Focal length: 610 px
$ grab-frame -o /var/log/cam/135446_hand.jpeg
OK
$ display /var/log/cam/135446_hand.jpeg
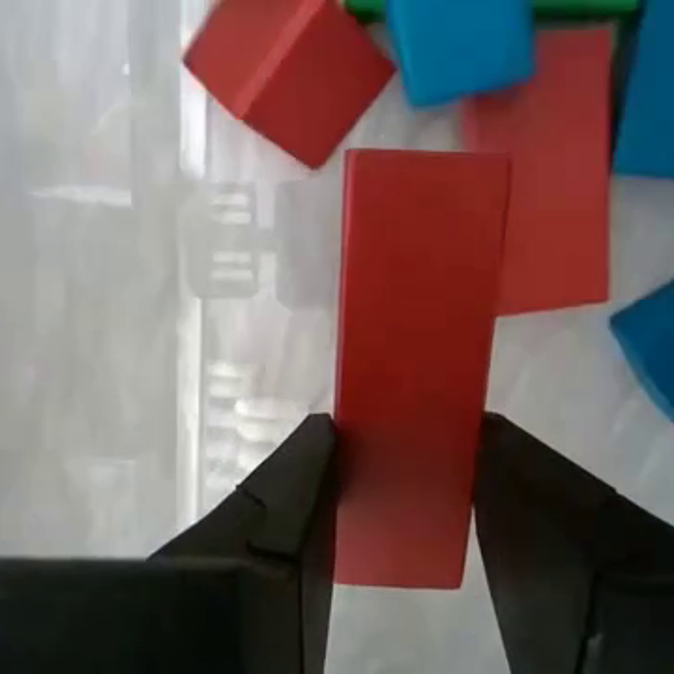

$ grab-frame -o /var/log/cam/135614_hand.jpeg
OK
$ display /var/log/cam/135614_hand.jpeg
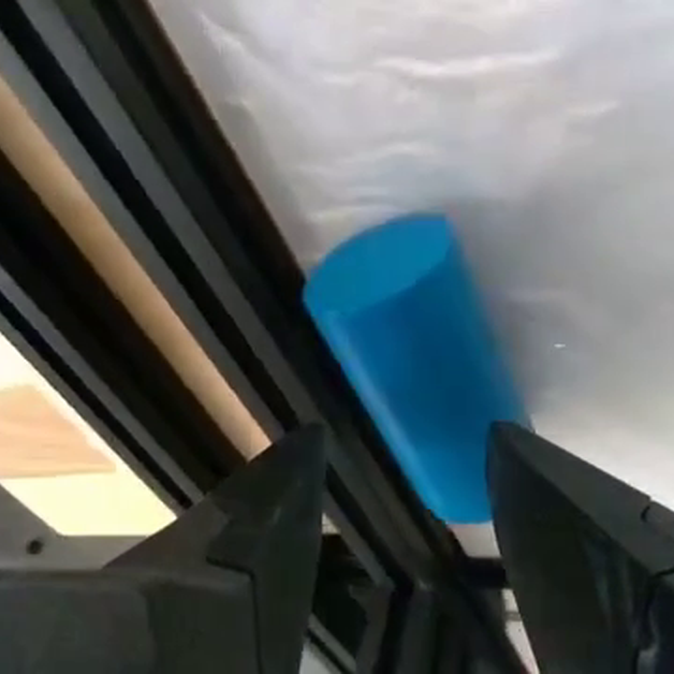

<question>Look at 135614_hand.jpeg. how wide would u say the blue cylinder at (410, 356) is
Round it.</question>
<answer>1 in</answer>
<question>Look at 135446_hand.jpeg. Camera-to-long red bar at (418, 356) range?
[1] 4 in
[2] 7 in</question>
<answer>1</answer>
